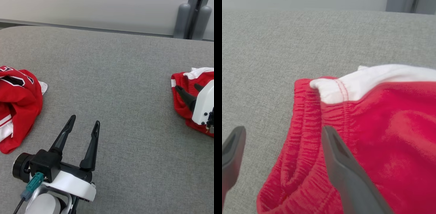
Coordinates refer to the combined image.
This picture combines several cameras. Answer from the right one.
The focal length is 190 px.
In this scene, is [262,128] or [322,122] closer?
[322,122]

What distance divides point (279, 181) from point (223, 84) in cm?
14.2

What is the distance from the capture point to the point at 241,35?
0.24 meters

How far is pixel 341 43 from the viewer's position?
210 mm

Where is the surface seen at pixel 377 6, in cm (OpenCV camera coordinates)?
(11.9, -25.8, 53.7)

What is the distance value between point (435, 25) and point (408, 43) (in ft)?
0.13

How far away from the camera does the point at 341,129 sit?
122 mm

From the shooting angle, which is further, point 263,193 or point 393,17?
point 393,17

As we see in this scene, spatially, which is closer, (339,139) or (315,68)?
(339,139)

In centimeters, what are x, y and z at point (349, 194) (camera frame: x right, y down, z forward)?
(0.7, 3.3, 7.3)

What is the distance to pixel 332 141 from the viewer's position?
0.10 m

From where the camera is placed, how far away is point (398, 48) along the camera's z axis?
0.657ft

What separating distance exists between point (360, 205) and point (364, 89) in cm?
7.7

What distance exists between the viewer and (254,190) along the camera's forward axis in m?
0.14

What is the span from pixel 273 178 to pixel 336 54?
13.9cm

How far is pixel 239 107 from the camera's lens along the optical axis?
177 mm

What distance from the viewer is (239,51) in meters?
0.22
